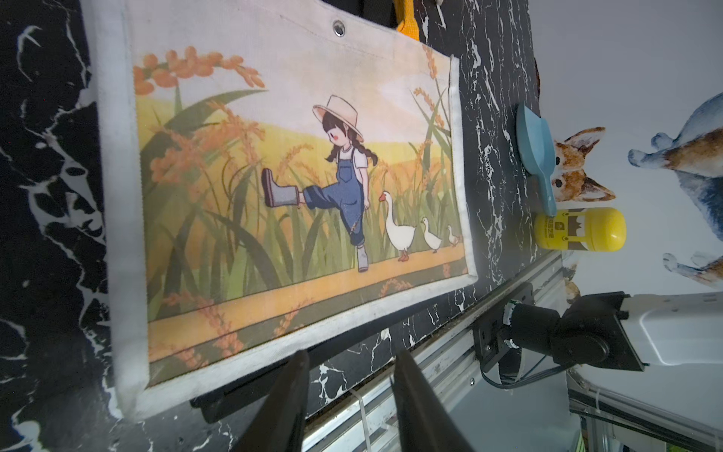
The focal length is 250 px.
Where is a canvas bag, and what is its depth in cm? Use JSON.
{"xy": [237, 283], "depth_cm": 15.8}
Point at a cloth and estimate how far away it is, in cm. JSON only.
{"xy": [342, 196], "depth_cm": 21.2}
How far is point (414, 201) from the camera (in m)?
0.263
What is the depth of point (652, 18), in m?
0.446
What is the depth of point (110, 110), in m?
0.121
